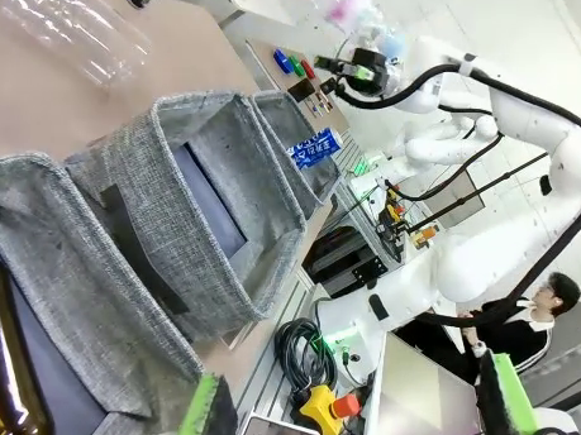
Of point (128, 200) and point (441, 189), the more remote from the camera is point (441, 189).
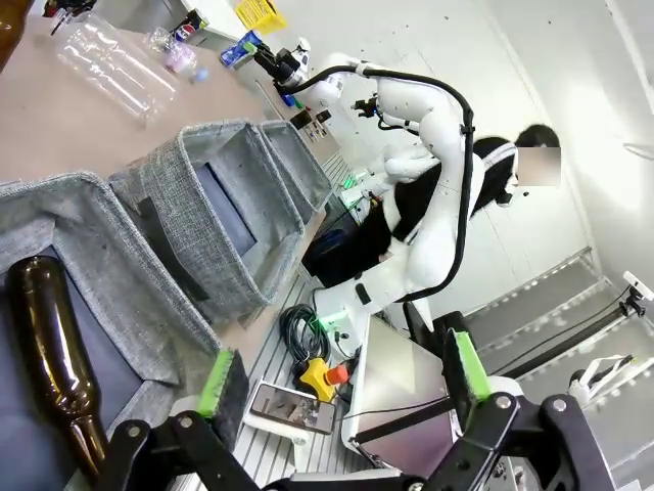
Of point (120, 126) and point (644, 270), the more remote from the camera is point (644, 270).
